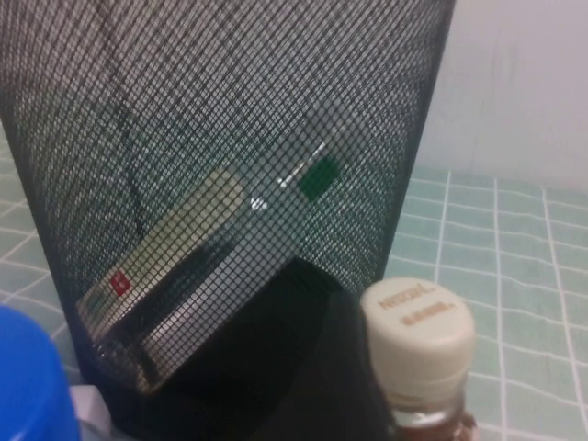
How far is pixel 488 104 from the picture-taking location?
579 millimetres

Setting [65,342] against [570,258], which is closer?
[65,342]

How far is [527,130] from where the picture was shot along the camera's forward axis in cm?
57.9

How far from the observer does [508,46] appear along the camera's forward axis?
0.543 m

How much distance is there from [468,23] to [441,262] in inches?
9.23

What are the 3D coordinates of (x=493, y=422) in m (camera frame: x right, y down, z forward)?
(0.125, 0.118, 0.350)

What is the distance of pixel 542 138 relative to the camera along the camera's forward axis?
22.78 inches

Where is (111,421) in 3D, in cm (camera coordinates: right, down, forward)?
(-11.0, 11.5, 34.2)

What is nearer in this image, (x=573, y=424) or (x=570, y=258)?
(x=573, y=424)

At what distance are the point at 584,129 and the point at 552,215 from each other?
0.300 feet

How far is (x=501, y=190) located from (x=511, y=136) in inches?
2.78

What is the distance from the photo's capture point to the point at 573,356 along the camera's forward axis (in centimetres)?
40.2

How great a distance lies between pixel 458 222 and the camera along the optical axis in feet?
1.880

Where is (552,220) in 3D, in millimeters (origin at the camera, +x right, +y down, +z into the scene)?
(267, -13, 577)

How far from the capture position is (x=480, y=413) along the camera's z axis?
0.355m

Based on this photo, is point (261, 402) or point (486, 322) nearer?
point (261, 402)

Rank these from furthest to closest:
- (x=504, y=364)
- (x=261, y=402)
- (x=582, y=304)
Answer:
(x=582, y=304), (x=504, y=364), (x=261, y=402)

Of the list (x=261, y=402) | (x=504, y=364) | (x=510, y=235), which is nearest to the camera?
(x=261, y=402)

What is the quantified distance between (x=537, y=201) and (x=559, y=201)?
0.92 inches

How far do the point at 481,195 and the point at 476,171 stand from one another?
2.8 centimetres

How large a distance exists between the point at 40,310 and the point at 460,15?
1.514 feet

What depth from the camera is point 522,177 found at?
60.6cm

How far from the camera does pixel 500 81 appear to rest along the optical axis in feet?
1.848
